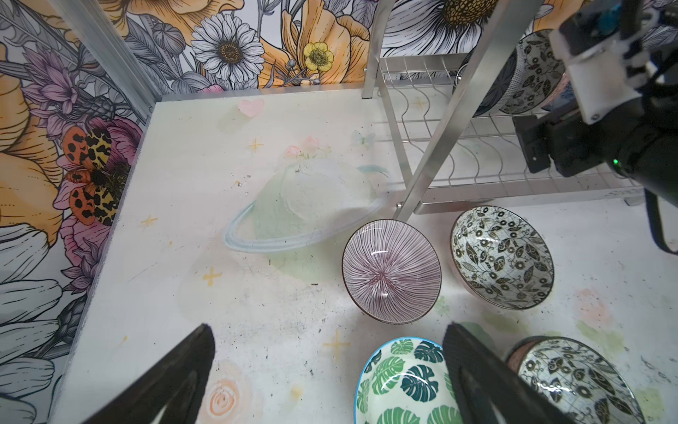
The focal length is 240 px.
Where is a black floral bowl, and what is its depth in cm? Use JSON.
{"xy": [500, 251], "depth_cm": 32.5}
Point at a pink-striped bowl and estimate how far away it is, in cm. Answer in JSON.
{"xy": [389, 261], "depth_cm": 32.1}
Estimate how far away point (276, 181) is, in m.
0.394
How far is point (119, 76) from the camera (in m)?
0.436
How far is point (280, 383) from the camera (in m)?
0.272
